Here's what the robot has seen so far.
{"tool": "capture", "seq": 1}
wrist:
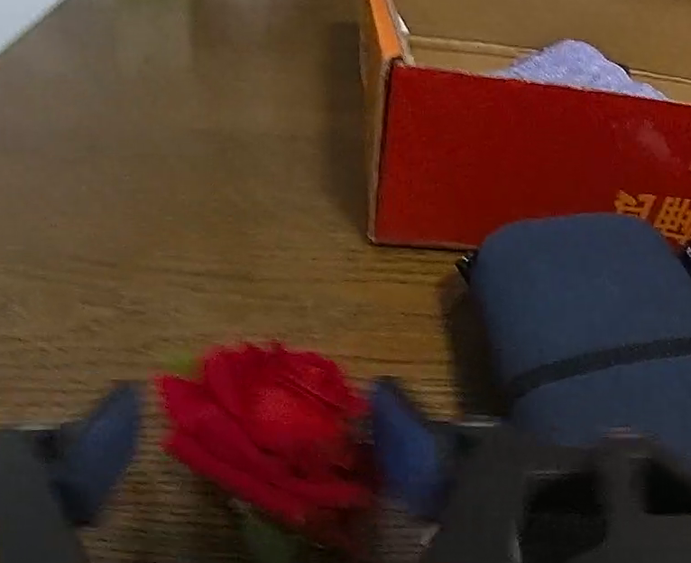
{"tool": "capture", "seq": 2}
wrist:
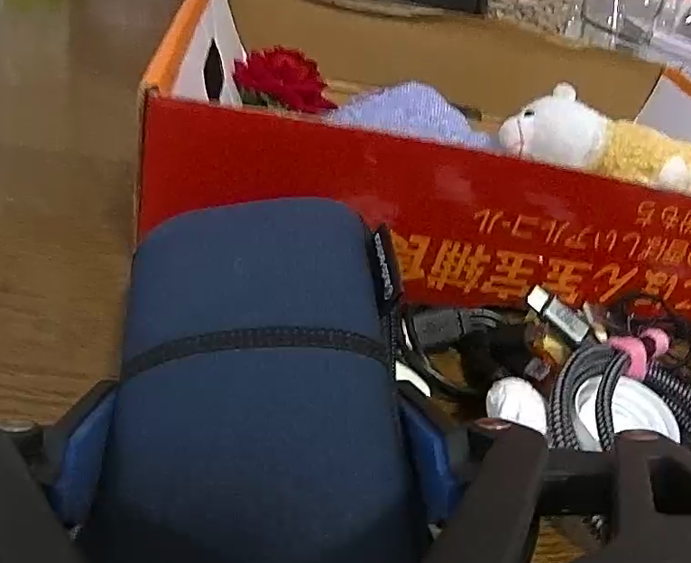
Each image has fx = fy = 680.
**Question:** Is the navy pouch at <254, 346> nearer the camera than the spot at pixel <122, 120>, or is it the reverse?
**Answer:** navy pouch at <254, 346>

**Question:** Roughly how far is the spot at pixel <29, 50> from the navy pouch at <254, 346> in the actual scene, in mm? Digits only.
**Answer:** 396

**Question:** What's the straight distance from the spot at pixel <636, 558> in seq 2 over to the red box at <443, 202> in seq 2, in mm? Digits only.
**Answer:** 176

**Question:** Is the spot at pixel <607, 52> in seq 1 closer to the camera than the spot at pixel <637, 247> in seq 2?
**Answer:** no

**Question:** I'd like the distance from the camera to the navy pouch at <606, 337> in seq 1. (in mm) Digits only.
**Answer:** 163

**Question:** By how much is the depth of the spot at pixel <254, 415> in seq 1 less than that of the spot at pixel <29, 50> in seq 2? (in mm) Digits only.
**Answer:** 276

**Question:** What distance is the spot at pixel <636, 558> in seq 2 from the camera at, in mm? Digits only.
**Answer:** 65

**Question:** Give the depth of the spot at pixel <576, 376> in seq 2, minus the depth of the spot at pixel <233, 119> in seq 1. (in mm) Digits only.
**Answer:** -116

